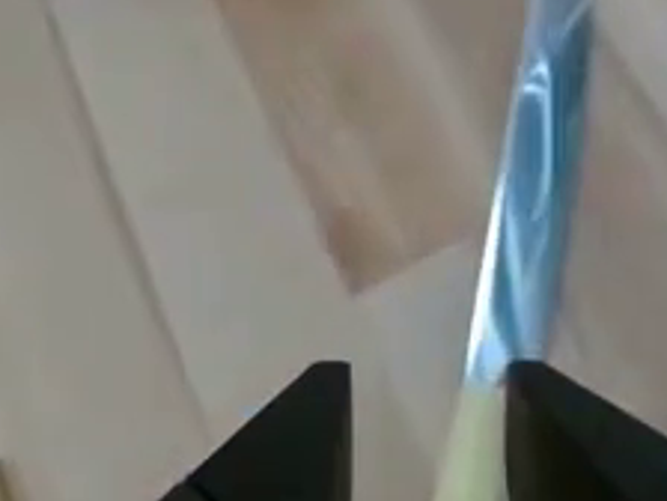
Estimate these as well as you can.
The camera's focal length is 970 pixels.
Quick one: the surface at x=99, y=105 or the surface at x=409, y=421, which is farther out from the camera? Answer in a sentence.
Of the pair the surface at x=409, y=421 and the surface at x=99, y=105, the one farther out is the surface at x=99, y=105.
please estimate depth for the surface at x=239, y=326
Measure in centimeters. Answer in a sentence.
Looking through the camera, the surface at x=239, y=326 is about 22.9 centimeters away.
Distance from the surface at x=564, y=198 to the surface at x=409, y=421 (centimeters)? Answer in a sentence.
Taking depth into account, the surface at x=409, y=421 and the surface at x=564, y=198 are 5.9 centimeters apart.
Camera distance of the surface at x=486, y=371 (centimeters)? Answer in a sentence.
Seen from the camera, the surface at x=486, y=371 lies at a depth of 20.6 centimeters.
